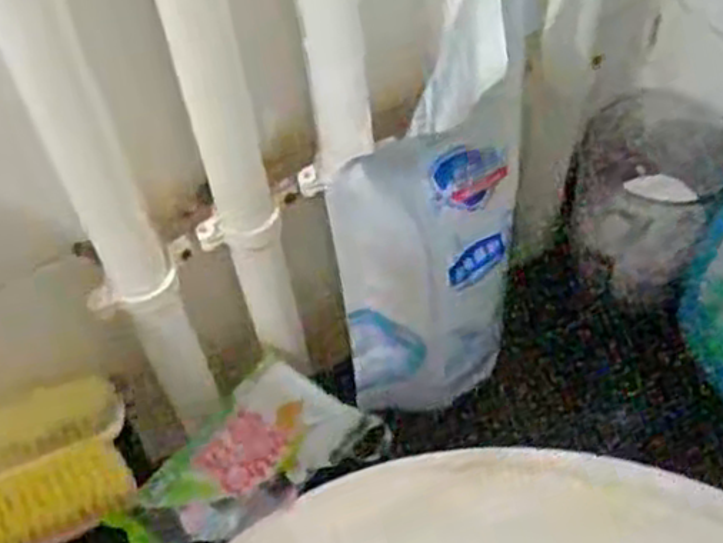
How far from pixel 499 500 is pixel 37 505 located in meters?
0.219

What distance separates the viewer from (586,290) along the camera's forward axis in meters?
0.516

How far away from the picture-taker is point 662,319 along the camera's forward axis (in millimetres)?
515

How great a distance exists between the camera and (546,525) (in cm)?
48.1

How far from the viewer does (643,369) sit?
0.518 metres

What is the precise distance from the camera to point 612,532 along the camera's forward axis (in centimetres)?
47.4

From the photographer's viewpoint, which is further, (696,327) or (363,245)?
(696,327)

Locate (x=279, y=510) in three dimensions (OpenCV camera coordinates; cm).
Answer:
(-3.9, 11.5, 49.4)

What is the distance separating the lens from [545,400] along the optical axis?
0.527 metres

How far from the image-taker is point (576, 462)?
0.493 m

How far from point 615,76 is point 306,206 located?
7.72 inches

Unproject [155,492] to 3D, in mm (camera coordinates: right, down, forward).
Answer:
(-99, 106, 499)

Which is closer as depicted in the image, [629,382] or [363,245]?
[363,245]

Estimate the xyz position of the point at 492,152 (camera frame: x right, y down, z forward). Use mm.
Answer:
(55, -50, 430)

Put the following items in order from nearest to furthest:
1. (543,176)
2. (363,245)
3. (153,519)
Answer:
(363,245) → (153,519) → (543,176)

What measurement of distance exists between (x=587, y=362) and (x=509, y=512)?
90 mm

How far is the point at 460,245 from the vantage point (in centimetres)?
45.4

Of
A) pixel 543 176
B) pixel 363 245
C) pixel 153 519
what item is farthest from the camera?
pixel 543 176

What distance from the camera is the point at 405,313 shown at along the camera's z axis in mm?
475

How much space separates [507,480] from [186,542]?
15.6 cm

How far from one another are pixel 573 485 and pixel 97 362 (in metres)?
0.239

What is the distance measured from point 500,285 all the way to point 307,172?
0.106 m

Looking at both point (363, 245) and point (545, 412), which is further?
point (545, 412)
